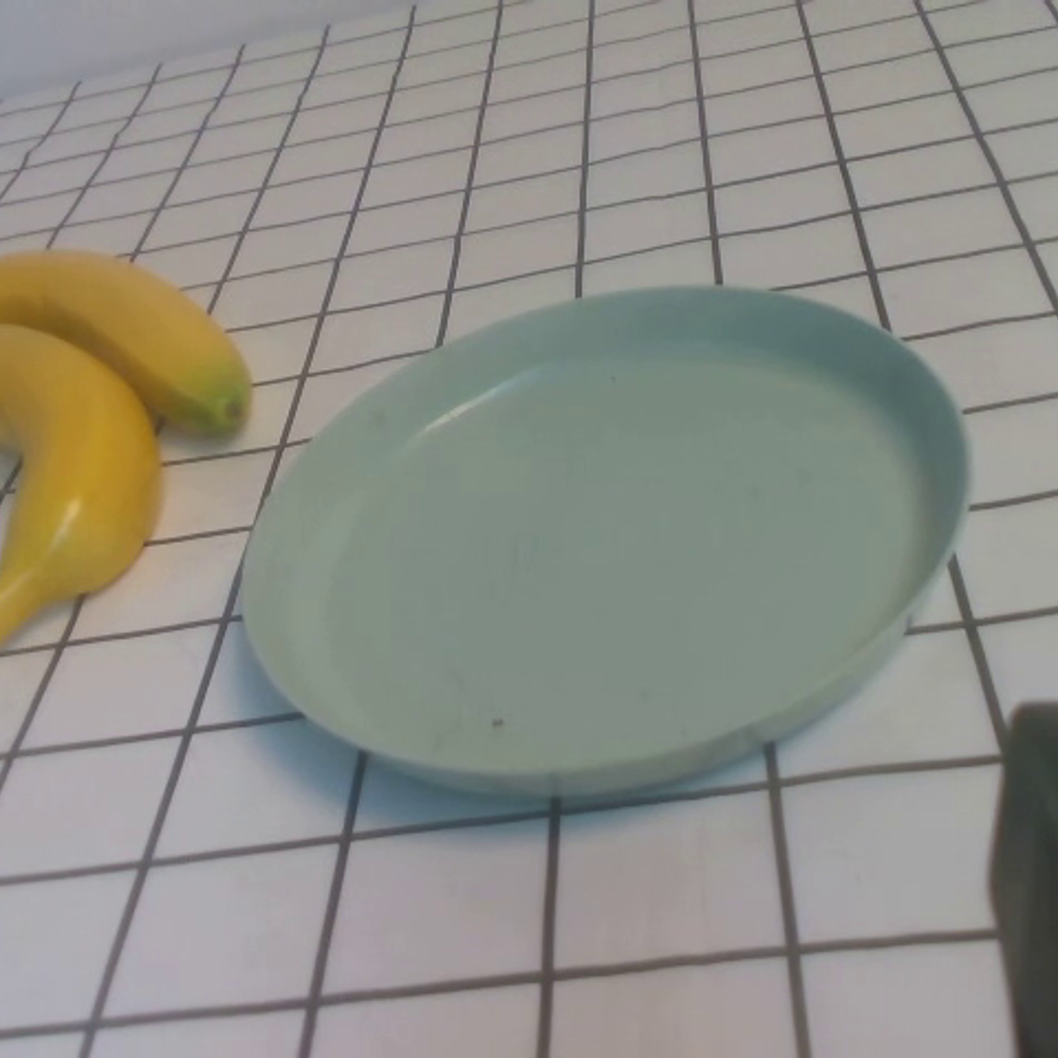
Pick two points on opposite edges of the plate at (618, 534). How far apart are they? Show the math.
Physical size ≈ 18.0 cm
Edges: (248, 634), (966, 455)
Apparent size = √((966 − 248)² + (634 − 455)²) = 740 px
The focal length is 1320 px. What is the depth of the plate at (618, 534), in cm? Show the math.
Distance from the camera = focal length × physical size / apparent size = 1320 × 18.0 / 740 = 32.1 cm
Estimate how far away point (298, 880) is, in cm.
28.4
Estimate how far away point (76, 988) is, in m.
0.275
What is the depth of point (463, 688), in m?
0.312
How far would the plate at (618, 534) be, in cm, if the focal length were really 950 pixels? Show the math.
Distance from the camera = focal length × physical size / apparent size = 950 × 18.0 / 740 = 23.1 cm
